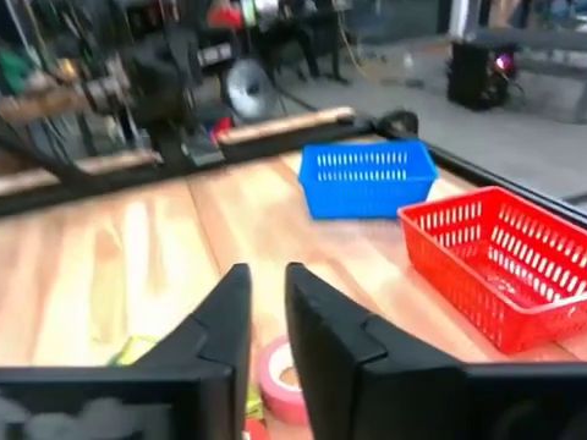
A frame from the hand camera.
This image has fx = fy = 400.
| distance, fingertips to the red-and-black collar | Can't see any red-and-black collar. |
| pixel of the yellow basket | Not visible. |
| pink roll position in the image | x=275, y=379 |
